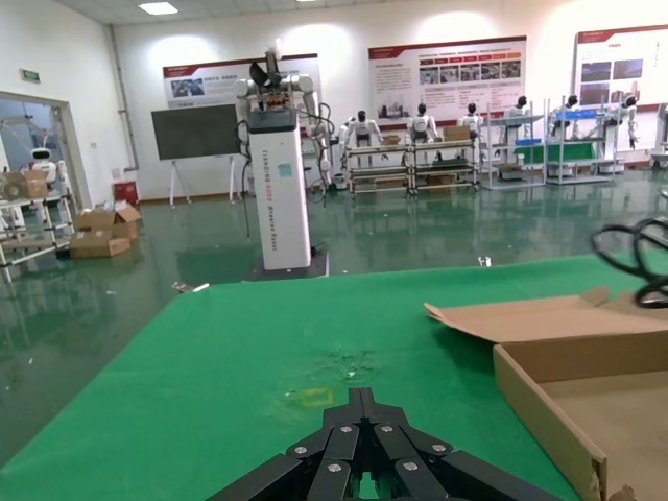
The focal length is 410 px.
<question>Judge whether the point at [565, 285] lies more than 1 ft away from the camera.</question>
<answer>Yes.</answer>
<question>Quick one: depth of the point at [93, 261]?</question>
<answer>13.6 ft.</answer>
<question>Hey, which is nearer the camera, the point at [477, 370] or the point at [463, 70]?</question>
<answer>The point at [477, 370].</answer>
